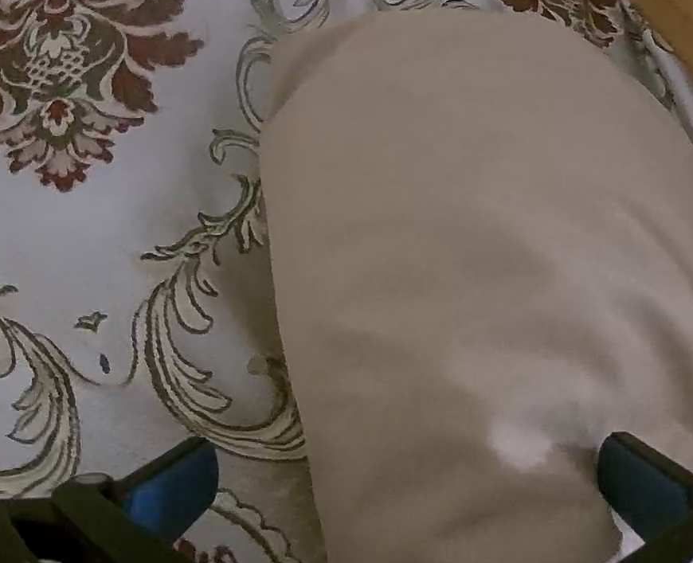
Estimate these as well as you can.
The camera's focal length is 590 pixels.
Query: how far away is the point at <296, 498> from the camera in this shot
Answer in centimetres. Answer in a sentence.
Result: The depth of the point at <296, 498> is 18.7 centimetres.
Query: Along the optical axis, what's the offset from the point at <253, 502> to the point at <252, 36>? Answer in centimetres. Answer in a sentence.
Result: From the camera, the point at <252, 36> is more distant than the point at <253, 502> by 15.4 centimetres.
Query: So how far away from us is the point at <486, 328> in this picture? Answer in centimetres. Answer in a sentence.
Result: The scene depth at the point at <486, 328> is 14.9 centimetres.
Query: Determine whether the point at <124, 357> is positioned farther from the camera than the point at <245, 7>. Write 1 for yes and 0 for no.
Result: 0
Query: How much distance lies between the point at <252, 36> and the point at <305, 3>, point to point? Answer in centimetres. Answer in a sentence.
Result: Between the point at <252, 36> and the point at <305, 3>, the distance is 5.3 centimetres.
Query: How far off is the point at <305, 3> from whoever took this picture? Answer in centimetres. Answer in a sentence.
Result: The point at <305, 3> sits 36.1 centimetres from the camera.
